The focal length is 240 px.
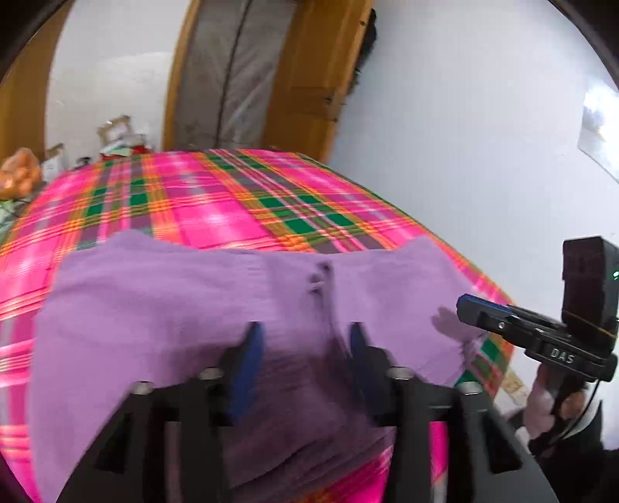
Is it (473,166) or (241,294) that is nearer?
(241,294)

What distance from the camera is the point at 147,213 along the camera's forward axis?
0.258 m

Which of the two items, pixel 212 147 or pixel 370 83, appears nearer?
pixel 370 83

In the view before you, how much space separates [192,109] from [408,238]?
185.7 cm

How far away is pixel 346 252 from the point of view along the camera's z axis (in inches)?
11.33

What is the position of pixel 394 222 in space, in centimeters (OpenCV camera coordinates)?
(15.8, -7.9, 41.2)

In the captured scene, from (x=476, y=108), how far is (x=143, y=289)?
3.670 ft

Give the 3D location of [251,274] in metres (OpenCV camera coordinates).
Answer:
(-0.041, 0.006, 0.173)

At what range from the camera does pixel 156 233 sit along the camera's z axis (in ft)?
0.757

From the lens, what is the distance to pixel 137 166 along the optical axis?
0.390 meters

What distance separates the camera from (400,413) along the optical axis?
0.056 m

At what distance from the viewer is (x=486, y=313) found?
0.454 ft

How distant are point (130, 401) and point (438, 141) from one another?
1.141 metres

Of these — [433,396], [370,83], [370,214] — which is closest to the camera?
[433,396]

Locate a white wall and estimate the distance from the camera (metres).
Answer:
(484, 155), 0.659 metres

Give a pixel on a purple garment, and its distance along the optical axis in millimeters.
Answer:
[186, 294], 141 millimeters

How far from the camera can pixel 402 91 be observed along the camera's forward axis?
87.3 centimetres

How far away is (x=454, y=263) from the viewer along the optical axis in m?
0.342

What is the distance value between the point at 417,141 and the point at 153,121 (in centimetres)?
156.6

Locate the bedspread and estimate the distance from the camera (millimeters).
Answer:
(217,201), 320 millimeters
